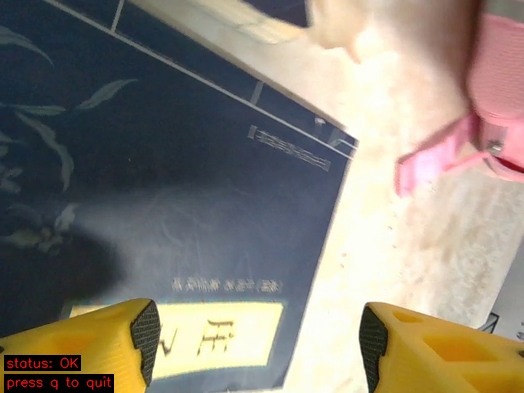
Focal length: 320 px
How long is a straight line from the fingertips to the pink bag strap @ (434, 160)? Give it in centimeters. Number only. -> 19.9
